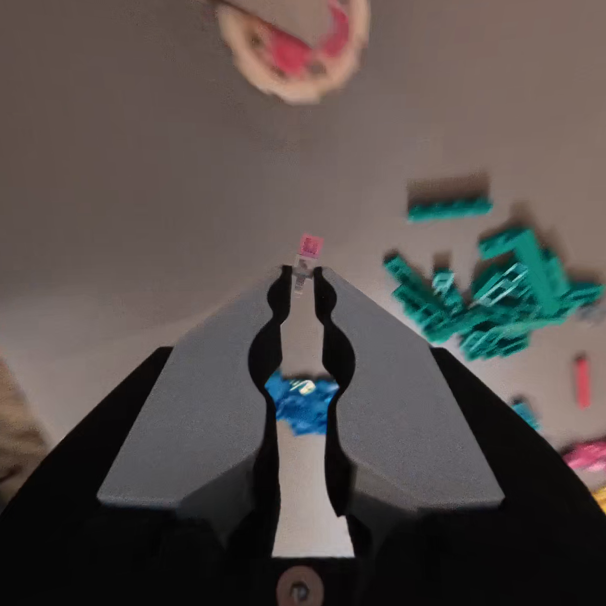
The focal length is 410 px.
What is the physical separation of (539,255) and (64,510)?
0.594 ft

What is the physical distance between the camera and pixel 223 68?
142mm

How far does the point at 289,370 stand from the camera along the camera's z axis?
0.262 m

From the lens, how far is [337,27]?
0.262 ft

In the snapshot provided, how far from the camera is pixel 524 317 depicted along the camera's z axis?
19.9 cm

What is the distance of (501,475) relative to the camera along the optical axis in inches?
2.65

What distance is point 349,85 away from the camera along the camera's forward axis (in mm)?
141

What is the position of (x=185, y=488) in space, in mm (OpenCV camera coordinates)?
(-19, 30, 66)

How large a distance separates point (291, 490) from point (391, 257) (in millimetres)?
294

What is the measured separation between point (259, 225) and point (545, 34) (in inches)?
4.73

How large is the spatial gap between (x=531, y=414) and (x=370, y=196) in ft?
0.637

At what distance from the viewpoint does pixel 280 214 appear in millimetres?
181

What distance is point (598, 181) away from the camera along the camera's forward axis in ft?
0.510

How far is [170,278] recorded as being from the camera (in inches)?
8.44

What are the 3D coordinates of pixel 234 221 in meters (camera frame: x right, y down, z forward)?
(-0.031, -0.037, 0.186)

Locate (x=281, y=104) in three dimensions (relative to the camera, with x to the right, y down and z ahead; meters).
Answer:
(-0.008, -0.071, 0.148)
